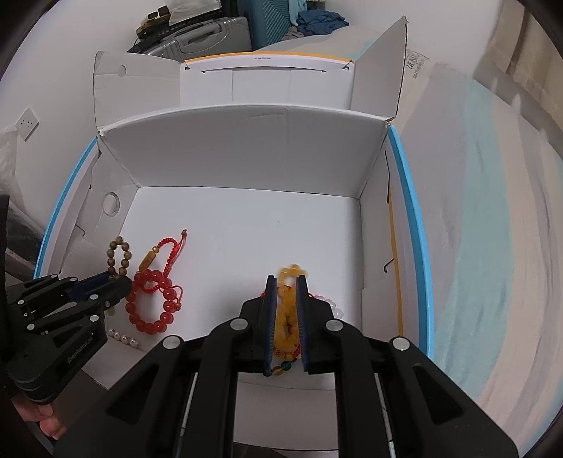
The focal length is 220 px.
Query: If you measured from the camera, would the loose pearls located at (123, 336) or the spot at (342, 74) be closer?
Result: The loose pearls located at (123, 336).
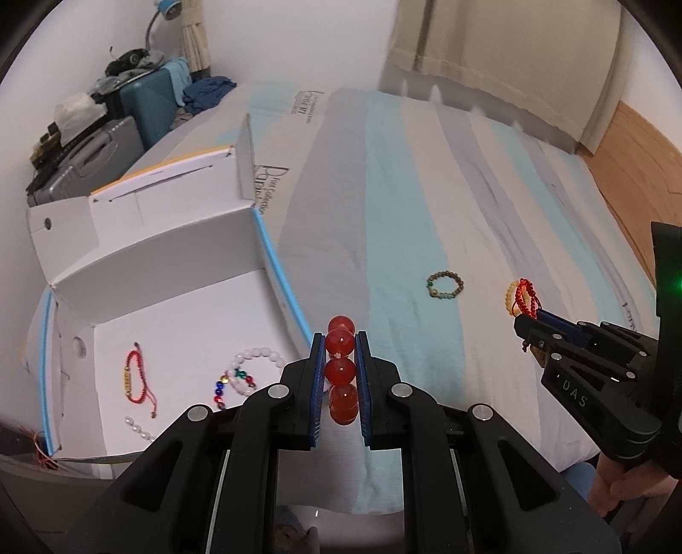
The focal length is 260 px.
Query: If you measured from the camera, would the spot at (369, 247) or the striped sheet located at (409, 205) be closer?
Result: The spot at (369, 247).
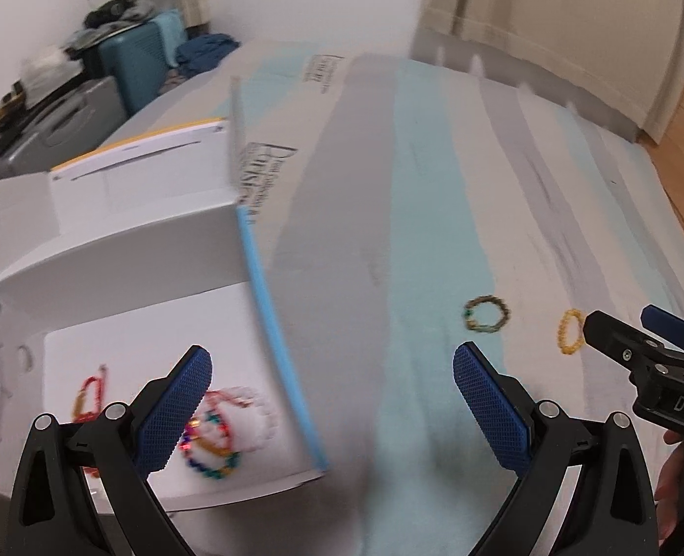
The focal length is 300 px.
Query: If you measured from the camera, would the spot at (402, 212) or the open white box located at (148, 249) be closer?
Result: The open white box located at (148, 249).
